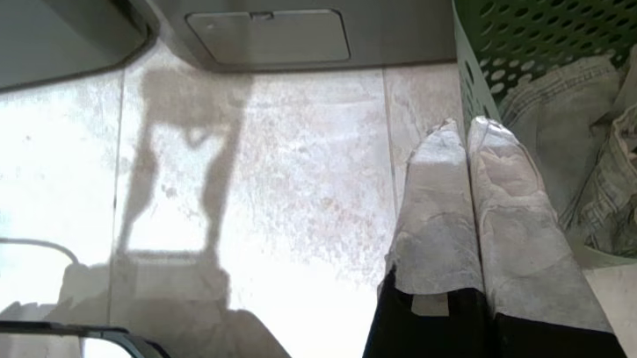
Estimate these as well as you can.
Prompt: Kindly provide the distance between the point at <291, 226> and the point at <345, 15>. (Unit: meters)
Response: 0.246m.

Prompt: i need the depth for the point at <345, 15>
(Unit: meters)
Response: 0.585m.

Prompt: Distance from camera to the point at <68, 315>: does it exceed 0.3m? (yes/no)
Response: Yes.

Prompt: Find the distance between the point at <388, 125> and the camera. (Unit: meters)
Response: 0.684m.

